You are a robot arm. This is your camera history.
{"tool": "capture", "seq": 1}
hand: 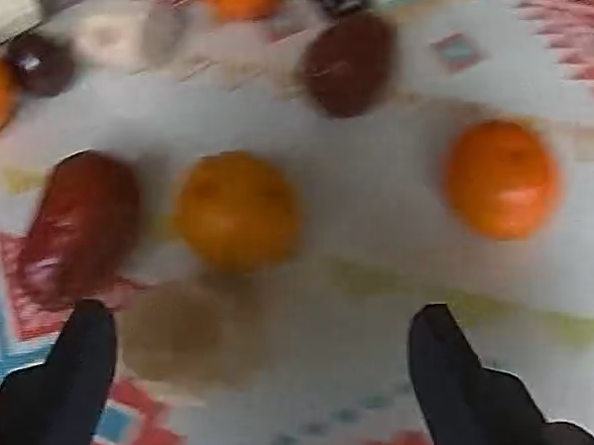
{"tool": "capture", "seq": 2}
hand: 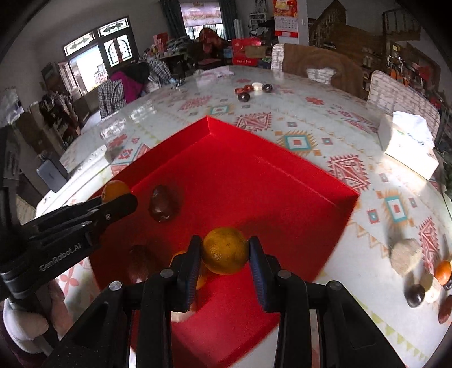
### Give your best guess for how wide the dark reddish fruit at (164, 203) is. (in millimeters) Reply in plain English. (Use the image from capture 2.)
Roughly 31 millimeters.

